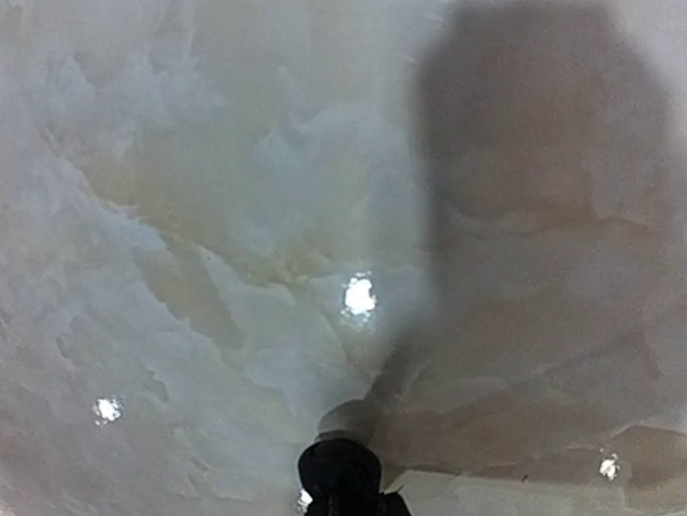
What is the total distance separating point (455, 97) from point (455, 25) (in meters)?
0.011

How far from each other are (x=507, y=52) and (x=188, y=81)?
0.177ft

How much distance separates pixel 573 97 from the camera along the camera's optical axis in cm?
7.0

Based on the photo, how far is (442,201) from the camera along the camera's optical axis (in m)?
0.082

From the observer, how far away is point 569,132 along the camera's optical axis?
72 mm

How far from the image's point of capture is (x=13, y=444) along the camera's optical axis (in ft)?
0.514

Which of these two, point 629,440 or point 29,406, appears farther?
point 29,406

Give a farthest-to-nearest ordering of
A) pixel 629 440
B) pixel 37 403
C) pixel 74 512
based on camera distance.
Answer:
pixel 74 512 → pixel 37 403 → pixel 629 440

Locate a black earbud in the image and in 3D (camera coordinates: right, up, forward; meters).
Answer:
[340,469], at (-0.001, -0.043, 0.100)

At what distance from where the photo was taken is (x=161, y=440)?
12.5 centimetres

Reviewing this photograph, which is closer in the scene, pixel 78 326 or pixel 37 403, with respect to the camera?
pixel 78 326

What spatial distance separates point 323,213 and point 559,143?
0.132 ft

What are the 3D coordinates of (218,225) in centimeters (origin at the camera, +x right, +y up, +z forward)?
(-2.3, 0.6, 9.5)

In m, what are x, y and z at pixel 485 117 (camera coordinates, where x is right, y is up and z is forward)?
(0.022, 0.021, 0.075)

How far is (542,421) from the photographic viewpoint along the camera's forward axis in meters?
0.093

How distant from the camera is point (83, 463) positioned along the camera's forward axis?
0.144 meters

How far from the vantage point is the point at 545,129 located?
0.073 meters

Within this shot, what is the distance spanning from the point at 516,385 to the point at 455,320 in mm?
18
